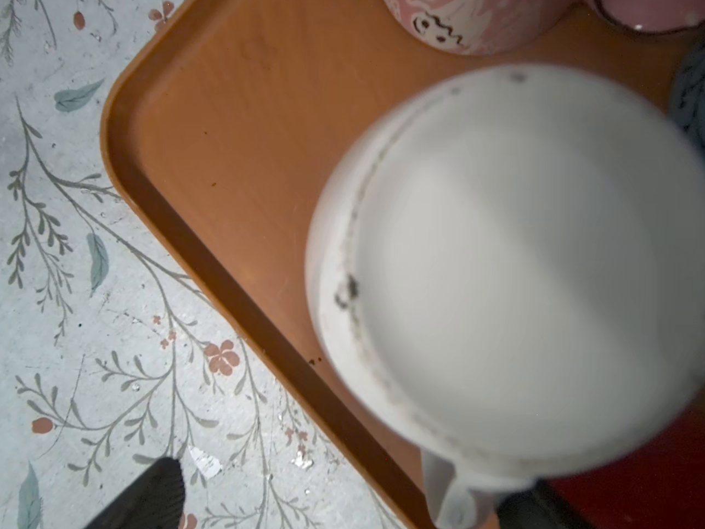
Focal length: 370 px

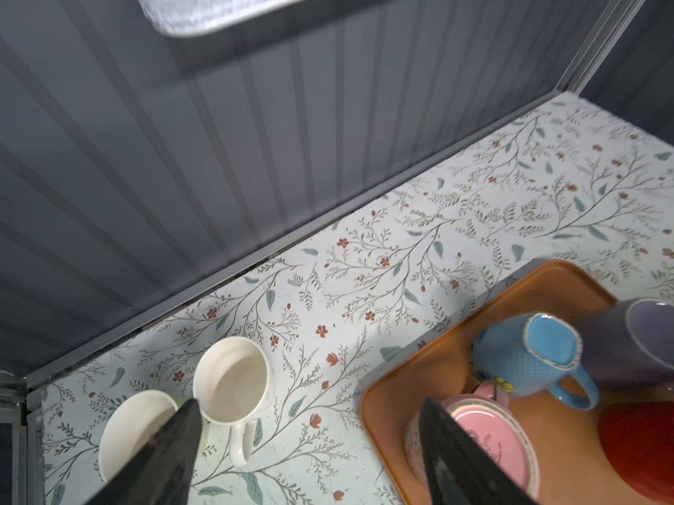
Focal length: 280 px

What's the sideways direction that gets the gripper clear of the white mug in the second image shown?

Right.

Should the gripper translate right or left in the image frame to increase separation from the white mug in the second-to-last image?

Left.

